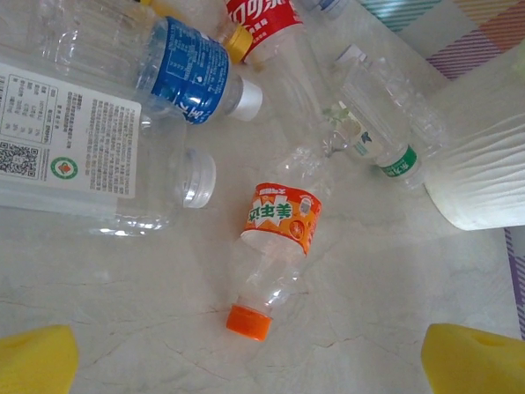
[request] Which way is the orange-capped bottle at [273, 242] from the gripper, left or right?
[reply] With the gripper as reference, the orange-capped bottle at [273, 242] sits to the right.
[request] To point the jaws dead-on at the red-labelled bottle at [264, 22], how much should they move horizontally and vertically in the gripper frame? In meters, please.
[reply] The in-plane displacement from the gripper axis to the red-labelled bottle at [264, 22] amounts to 0.016 meters right and 0.089 meters up.
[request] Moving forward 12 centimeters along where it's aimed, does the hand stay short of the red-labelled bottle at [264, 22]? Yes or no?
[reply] yes
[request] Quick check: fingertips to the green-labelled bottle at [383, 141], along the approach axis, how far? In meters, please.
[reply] The gripper's remaining advance to be level with the green-labelled bottle at [383, 141] is 0.290 meters.
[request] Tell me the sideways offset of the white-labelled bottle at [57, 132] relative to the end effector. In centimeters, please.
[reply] The off-center distance of the white-labelled bottle at [57, 132] from the gripper centerline is 9.8 centimeters left.
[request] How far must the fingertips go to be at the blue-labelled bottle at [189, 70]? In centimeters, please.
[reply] From the end effector fingertips to the blue-labelled bottle at [189, 70] it is 18.6 centimeters.
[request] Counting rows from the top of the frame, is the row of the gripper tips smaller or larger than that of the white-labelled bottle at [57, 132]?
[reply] The row number is larger for the gripper tips.
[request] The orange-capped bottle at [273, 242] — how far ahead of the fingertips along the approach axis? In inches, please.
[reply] For the fingertips to be even with the orange-capped bottle at [273, 242], the arm must advance 5.6 inches.
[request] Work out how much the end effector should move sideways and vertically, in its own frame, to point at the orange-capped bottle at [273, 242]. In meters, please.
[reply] To center the orange-capped bottle at [273, 242] on the tool axis, the gripper moves 0.019 meters right and 0.054 meters down.
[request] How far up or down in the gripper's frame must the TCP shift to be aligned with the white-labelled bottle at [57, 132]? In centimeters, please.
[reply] The TCP, moving up or down in the gripper's own frame to center on the white-labelled bottle at [57, 132], needs to go 3.2 centimeters up.
